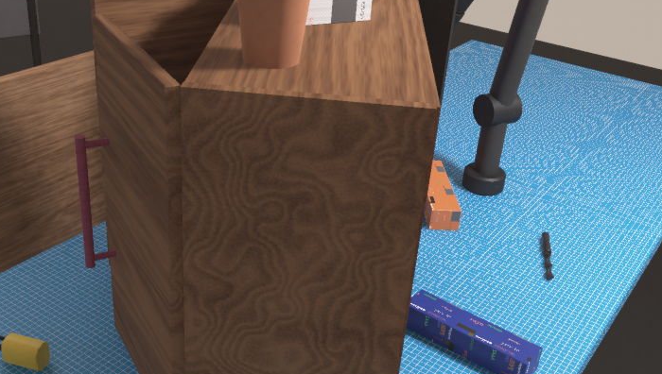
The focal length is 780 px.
Compare the depth of the spot at pixel 536,25 and the spot at pixel 74,190; which is closer to the camera? Answer in JSON.
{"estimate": "spot at pixel 536,25"}
Compare the depth of the box at 473,337 and the spot at pixel 326,361; which is closer to the camera? Answer in JSON.
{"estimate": "spot at pixel 326,361"}
Compare the depth of the spot at pixel 319,58 and the spot at pixel 105,161; which is closer to the camera? Answer in JSON.
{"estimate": "spot at pixel 319,58"}
Compare the depth of the spot at pixel 88,249 and the spot at pixel 181,65; which is closer to the camera? Answer in JSON.
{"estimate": "spot at pixel 88,249"}
